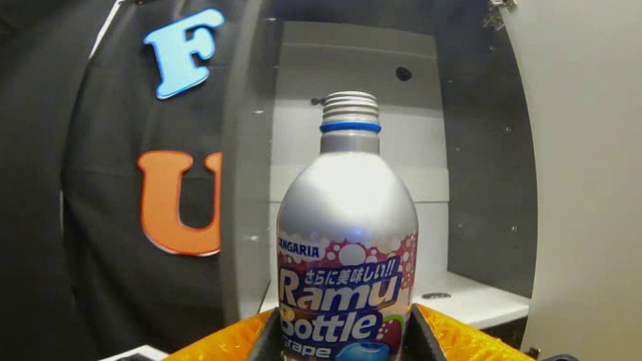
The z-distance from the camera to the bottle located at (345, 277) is 9.9 cm.
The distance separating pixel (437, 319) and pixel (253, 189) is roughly 27.7 cm.
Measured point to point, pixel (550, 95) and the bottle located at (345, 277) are 33.6 cm apart.
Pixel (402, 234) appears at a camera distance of 10.5 cm.
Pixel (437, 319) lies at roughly 11.7 cm from the camera.
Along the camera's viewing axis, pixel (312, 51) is 57.2 cm out.
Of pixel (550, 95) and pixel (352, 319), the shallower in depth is pixel (352, 319).
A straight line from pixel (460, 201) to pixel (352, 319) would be 47.1 cm long.
